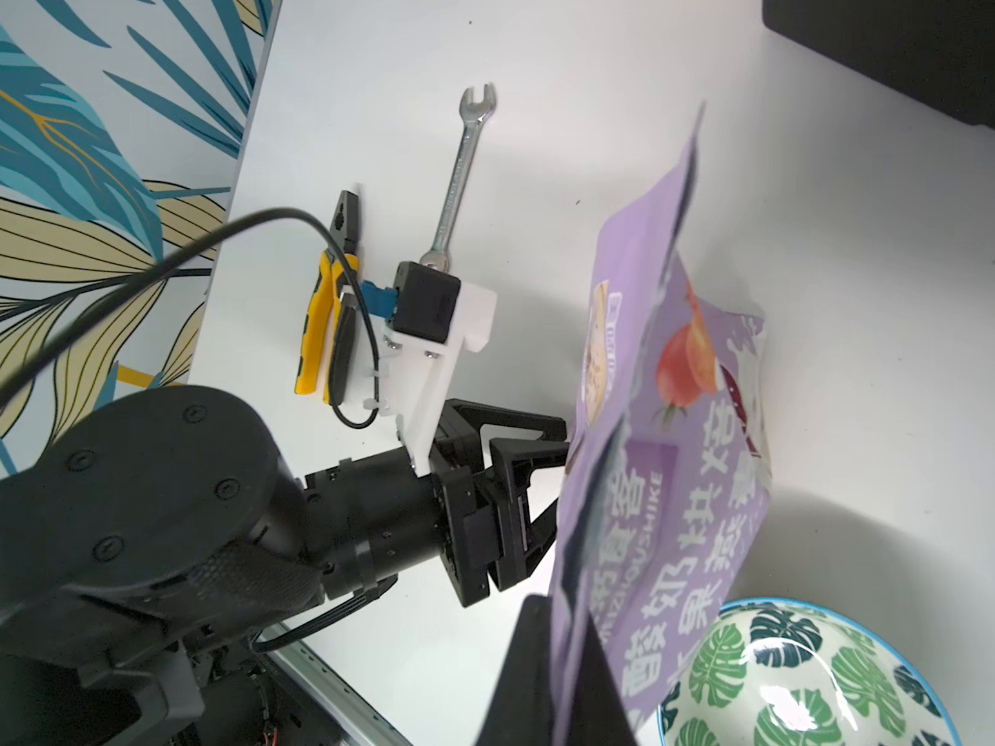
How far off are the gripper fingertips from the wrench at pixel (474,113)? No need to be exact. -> 35 cm.
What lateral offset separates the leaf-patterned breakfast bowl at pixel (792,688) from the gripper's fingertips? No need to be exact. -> Right: 13 cm.
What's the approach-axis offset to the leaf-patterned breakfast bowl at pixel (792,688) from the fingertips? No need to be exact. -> 8 cm.
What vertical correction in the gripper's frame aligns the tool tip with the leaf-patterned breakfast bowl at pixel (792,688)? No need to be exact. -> Down: 17 cm.
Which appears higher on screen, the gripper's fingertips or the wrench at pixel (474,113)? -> The wrench at pixel (474,113).
